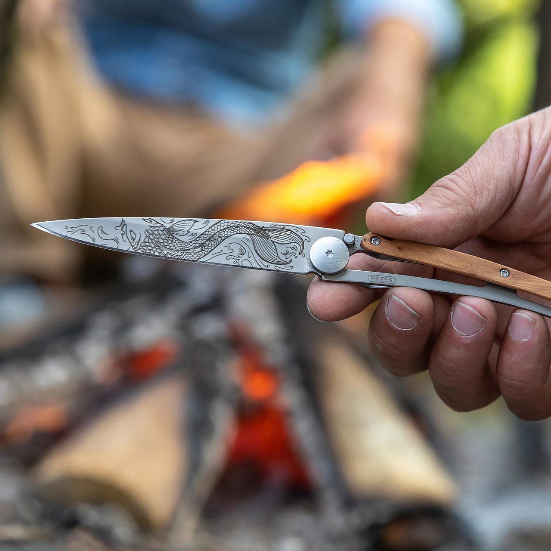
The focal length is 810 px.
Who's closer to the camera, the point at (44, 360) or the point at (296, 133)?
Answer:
the point at (44, 360)
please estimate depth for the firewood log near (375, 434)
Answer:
3.1ft.
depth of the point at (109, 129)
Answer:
Close to 4.3ft.
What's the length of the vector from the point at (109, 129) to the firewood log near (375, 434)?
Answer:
The distance is about 2.2ft.
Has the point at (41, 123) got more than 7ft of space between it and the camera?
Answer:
no
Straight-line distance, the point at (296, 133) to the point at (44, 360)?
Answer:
2.0ft or so.
